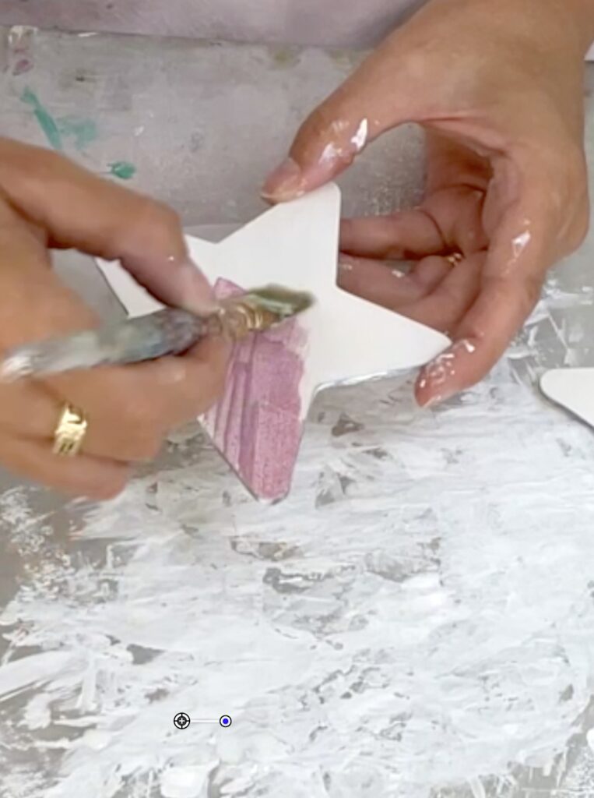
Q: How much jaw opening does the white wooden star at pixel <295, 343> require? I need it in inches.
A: 4.5
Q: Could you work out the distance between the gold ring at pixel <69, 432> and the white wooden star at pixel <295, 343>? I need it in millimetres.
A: 114
